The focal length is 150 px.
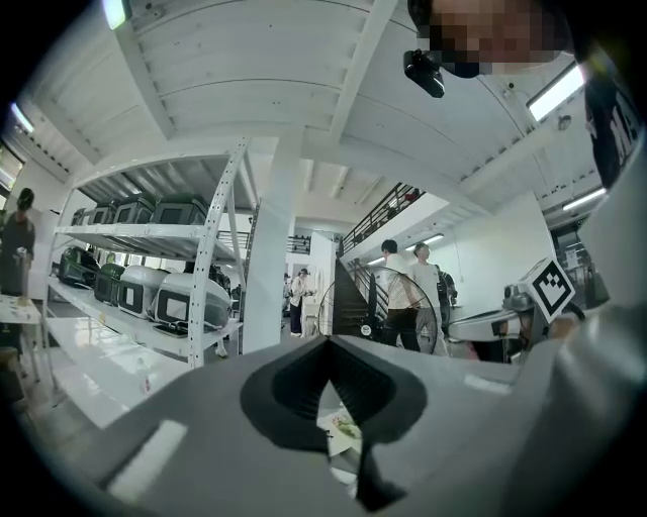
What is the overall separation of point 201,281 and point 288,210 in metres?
0.74

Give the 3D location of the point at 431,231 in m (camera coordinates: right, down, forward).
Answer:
(2.554, -0.675, 3.186)

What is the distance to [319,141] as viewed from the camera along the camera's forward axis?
1255 mm

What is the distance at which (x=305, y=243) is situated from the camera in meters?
6.79

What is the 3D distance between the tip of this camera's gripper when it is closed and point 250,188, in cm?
102.0

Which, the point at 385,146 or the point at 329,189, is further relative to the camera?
the point at 329,189

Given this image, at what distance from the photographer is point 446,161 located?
1381 millimetres

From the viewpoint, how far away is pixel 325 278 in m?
3.27

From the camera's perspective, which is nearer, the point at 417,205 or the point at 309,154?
the point at 309,154

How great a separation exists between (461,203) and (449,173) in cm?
54.7

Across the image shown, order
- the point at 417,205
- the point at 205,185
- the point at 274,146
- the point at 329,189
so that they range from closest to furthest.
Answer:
1. the point at 205,185
2. the point at 274,146
3. the point at 417,205
4. the point at 329,189

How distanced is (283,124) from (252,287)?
1552 mm

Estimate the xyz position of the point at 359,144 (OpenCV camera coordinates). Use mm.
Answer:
(362, -1194, 1338)

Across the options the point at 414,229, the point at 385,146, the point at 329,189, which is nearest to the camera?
the point at 385,146

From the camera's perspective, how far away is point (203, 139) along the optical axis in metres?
1.02

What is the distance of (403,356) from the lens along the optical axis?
0.07 meters

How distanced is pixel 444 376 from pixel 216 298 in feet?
2.52

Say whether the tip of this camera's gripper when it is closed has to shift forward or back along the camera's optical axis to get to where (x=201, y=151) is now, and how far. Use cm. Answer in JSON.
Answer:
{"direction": "forward", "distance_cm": 39.5}

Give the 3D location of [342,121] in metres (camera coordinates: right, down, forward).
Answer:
(0.152, -1.186, 1.034)

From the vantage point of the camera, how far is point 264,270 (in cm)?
88.9

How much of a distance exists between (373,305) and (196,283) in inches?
34.39

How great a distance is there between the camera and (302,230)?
6.80 m

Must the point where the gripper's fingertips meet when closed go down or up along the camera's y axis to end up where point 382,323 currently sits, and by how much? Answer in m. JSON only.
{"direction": "down", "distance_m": 0.341}

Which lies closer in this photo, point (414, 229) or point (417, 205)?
point (417, 205)

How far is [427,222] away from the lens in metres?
2.48

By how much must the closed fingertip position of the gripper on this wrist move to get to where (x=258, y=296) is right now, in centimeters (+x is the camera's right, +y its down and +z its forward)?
(-39.9, 16.4, 73.8)

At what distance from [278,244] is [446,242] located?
3721mm
